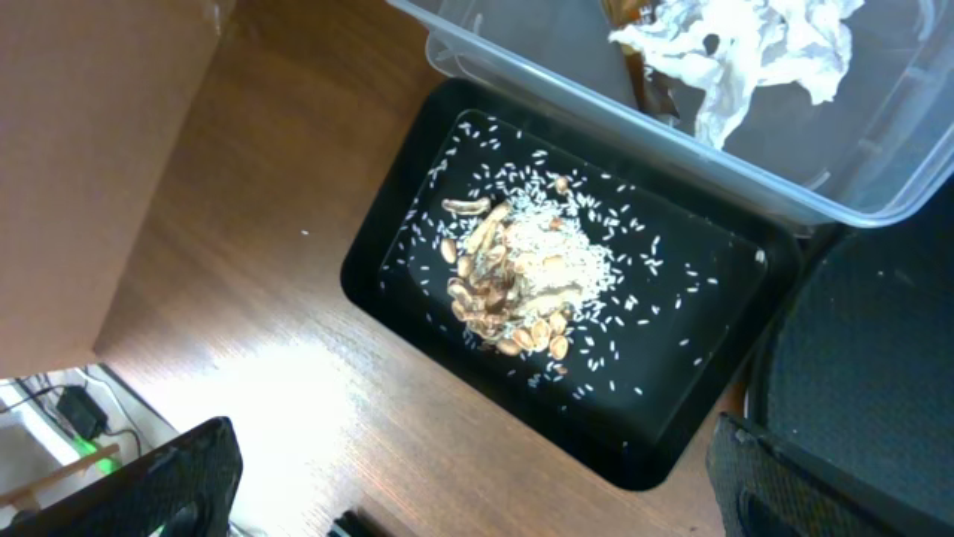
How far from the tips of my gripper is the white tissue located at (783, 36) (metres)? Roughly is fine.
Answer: It's 0.31 metres.
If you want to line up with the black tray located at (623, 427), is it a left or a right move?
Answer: It's right for the black tray located at (623, 427).
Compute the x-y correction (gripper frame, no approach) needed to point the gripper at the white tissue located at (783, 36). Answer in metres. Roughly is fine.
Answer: Shift 0.18 metres right and 0.07 metres up.
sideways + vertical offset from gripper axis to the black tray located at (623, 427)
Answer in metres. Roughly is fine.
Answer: It's 0.10 metres right and 0.18 metres down.
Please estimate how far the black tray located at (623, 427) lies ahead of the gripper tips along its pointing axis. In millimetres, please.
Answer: The black tray located at (623, 427): 188 millimetres.
